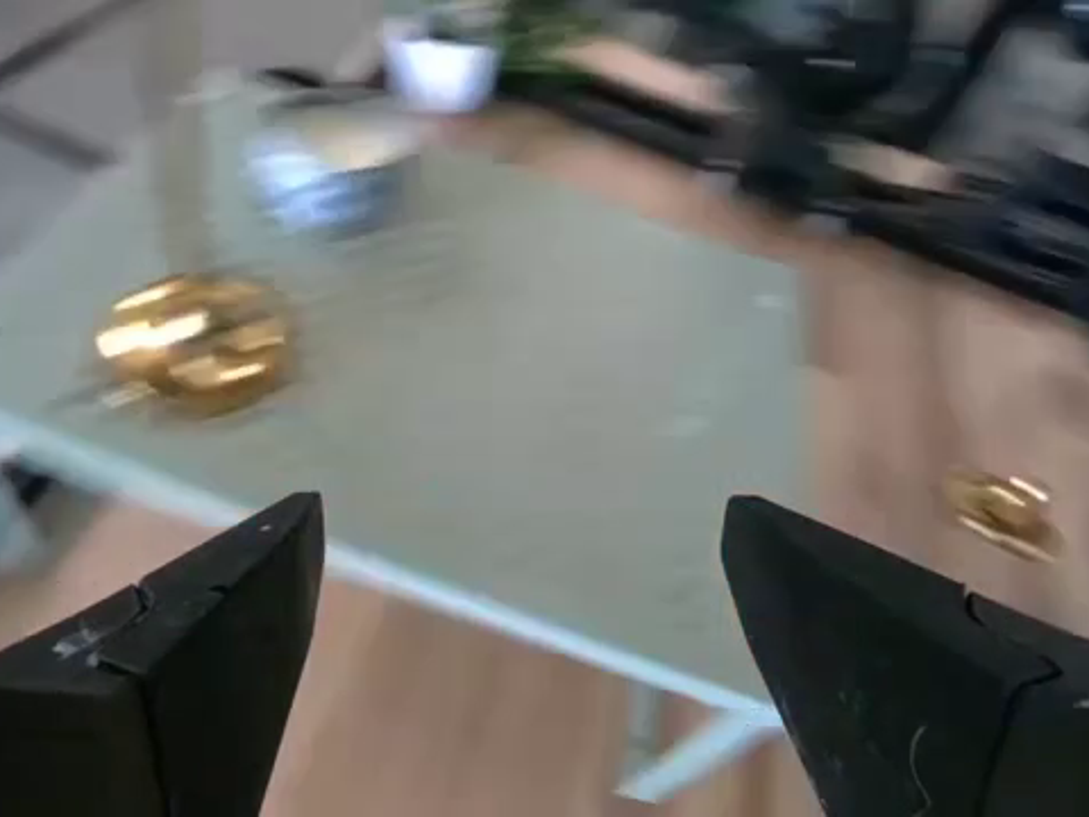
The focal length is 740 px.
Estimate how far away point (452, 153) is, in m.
0.38
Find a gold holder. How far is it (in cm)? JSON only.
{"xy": [997, 502], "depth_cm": 52.0}
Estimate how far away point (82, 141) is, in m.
1.77
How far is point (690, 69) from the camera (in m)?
0.79
